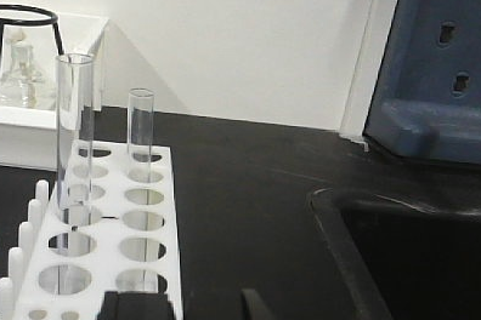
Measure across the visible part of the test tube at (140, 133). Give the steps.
True span ≈ 5.6 cm
Endpoints: (140, 89), (140, 181)
Apparent span = 181 − 89 = 92 px
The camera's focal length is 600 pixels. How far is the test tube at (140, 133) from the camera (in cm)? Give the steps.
Distance from the camera = focal length × true span ÷ apparent span = 600 × 5.6 ÷ 92 = 36.5 cm
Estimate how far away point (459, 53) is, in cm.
70.8
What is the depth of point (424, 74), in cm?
71.7
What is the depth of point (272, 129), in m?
0.756
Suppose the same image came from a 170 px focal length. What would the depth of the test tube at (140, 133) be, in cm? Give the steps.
Distance from the camera = focal length × true span ÷ apparent span = 170 × 5.6 ÷ 92 = 10.3 cm
